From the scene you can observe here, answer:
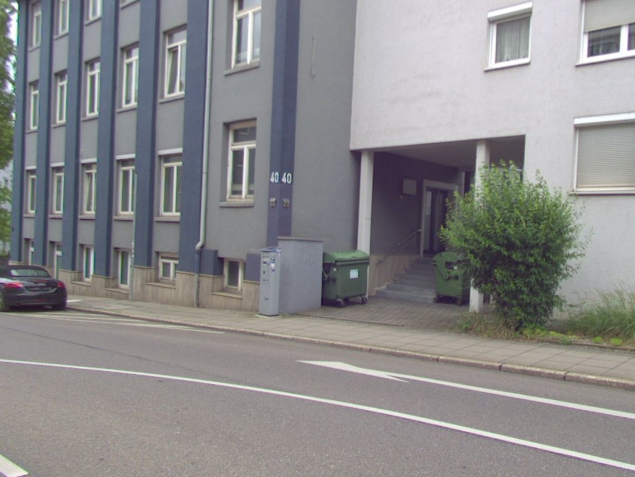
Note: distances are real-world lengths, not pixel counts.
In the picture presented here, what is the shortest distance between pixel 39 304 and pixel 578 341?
14.9m

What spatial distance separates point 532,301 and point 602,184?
3.53 metres

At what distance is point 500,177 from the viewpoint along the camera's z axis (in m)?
11.1

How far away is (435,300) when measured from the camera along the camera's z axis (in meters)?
16.4

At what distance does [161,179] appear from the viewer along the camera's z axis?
19923mm

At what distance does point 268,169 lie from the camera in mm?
15733

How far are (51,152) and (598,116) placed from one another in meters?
22.6

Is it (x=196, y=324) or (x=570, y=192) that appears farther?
(x=196, y=324)

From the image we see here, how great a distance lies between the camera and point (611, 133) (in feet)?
38.6

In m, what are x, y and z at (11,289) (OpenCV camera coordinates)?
(-8.73, 1.42, 17.51)

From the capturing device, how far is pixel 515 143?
15245 mm

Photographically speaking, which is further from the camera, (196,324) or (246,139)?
(246,139)

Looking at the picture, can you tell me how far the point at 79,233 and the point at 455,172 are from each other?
15057 millimetres

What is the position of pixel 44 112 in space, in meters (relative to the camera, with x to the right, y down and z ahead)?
(-11.84, -5.33, 26.53)

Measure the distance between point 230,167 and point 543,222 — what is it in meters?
9.93

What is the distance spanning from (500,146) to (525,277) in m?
6.37

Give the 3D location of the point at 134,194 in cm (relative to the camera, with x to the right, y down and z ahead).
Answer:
(-606, -142, 1999)

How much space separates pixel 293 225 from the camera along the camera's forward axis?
51.3 feet

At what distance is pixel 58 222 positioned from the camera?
25655 millimetres

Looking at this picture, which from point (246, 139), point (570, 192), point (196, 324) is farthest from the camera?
point (246, 139)

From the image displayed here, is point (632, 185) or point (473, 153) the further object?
point (473, 153)

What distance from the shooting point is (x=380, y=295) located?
1773 cm

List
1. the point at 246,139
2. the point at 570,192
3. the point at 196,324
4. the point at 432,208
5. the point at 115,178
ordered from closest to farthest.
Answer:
the point at 570,192 → the point at 196,324 → the point at 246,139 → the point at 432,208 → the point at 115,178
